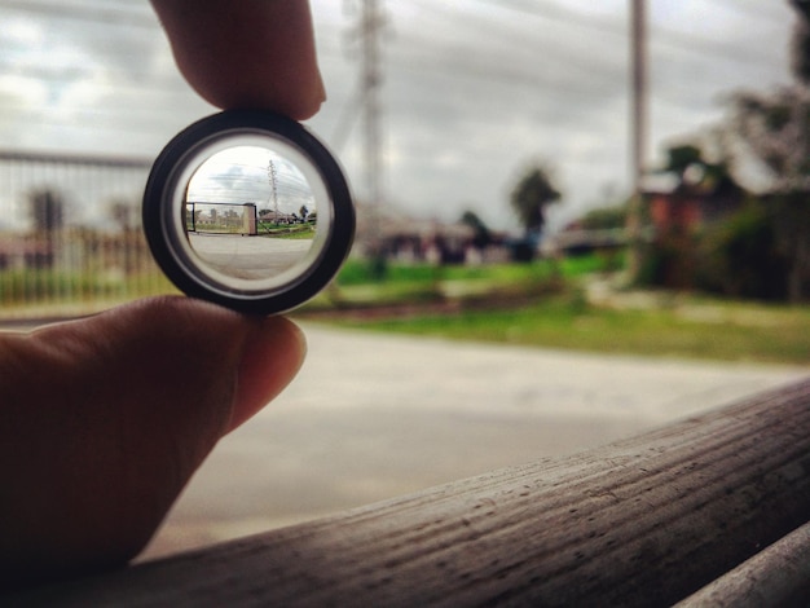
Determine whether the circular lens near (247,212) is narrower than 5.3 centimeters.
Yes
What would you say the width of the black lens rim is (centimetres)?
2.2
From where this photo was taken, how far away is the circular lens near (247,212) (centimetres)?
12.2
